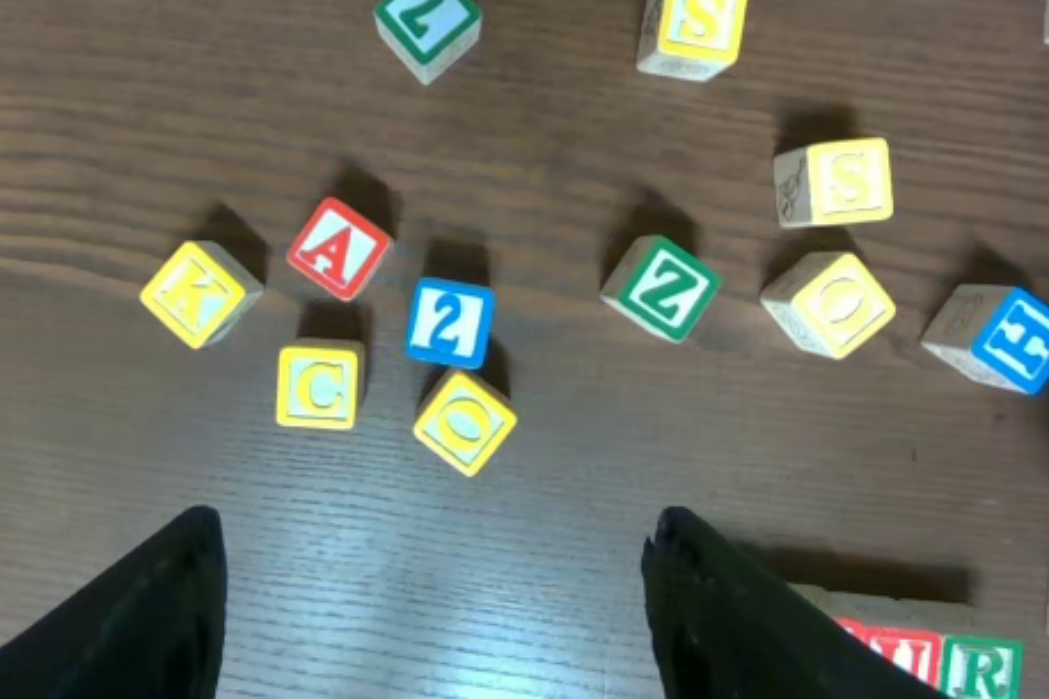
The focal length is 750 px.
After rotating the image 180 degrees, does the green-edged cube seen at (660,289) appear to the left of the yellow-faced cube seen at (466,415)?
Yes
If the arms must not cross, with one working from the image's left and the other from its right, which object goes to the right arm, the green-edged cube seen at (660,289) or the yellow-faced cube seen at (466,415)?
The green-edged cube
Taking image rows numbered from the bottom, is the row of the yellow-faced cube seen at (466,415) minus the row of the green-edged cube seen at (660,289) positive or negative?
Negative
